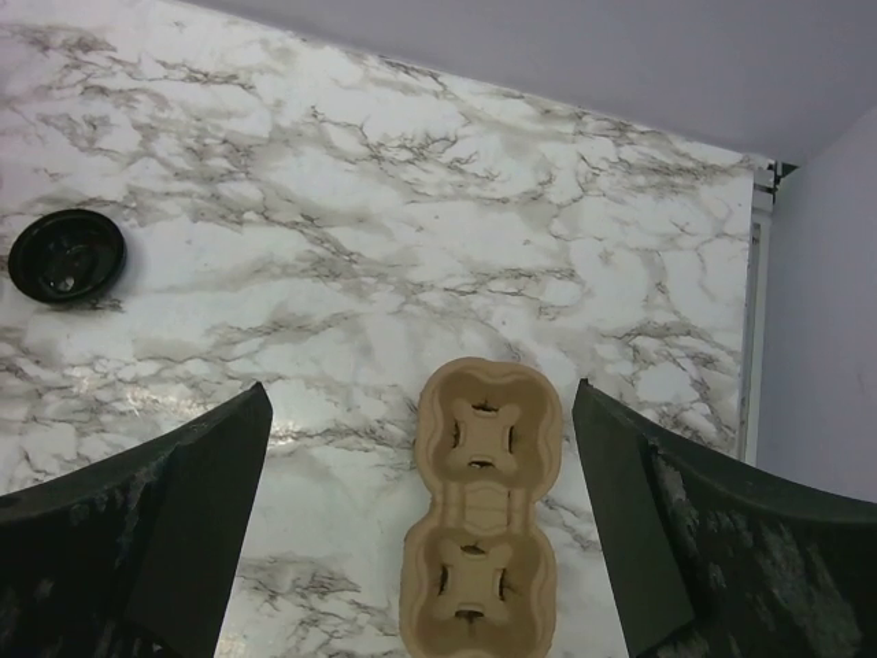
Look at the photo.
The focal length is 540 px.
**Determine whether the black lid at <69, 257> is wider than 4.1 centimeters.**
yes

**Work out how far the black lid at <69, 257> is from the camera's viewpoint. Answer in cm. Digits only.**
46.8

